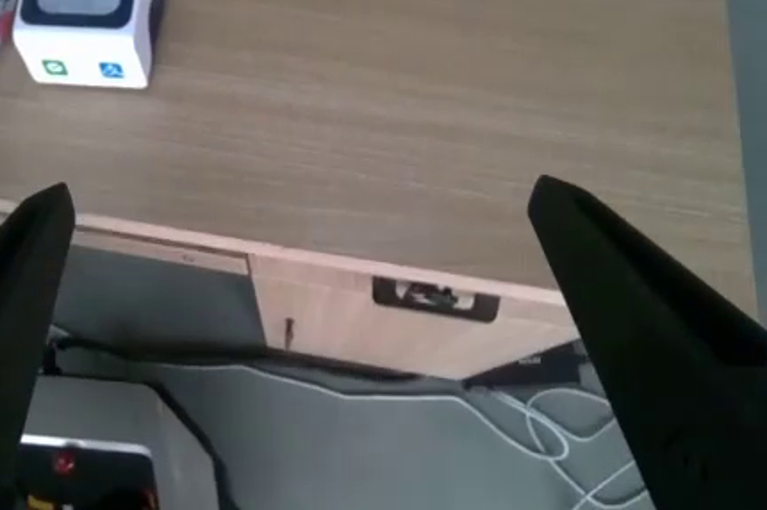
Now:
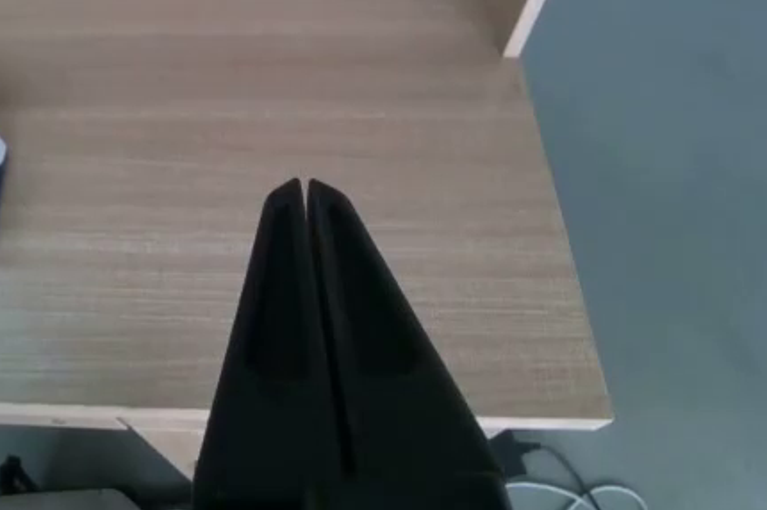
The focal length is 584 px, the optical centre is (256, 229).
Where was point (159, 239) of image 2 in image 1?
[317, 93]
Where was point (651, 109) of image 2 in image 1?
out of view
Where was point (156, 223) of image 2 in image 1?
[314, 76]
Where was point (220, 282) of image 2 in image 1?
[375, 142]
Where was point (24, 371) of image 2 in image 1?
[183, 200]
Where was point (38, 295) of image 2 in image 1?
[197, 131]
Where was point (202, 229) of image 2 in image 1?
[360, 87]
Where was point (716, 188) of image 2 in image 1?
out of view
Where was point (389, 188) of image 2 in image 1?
[557, 70]
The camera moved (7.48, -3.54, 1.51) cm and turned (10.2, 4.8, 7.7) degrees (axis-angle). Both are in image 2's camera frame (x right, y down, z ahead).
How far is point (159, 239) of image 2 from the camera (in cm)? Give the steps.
Same point in image 1: (317, 93)
Lens distortion: small
Corrected for the turn = (317, 93) rotated by (-10.2, -4.8, -7.7) degrees = (256, 196)
Parallax in x = 256 - 159 = 97 px
Pixels from centre = 256 - 256 = 0 px
Depth = (focal length * move right - pixels from centre * move ahead) / parallax = (584 * 7.48 - 0 * 1.51) / 97 = (4368.32 - 0) / 97 = 4368.32 / 97 = 45.0 cm
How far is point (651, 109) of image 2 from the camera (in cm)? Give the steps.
Same point in image 1: out of view, so can't triangulate
Estimated depth ~ 146.3 cm
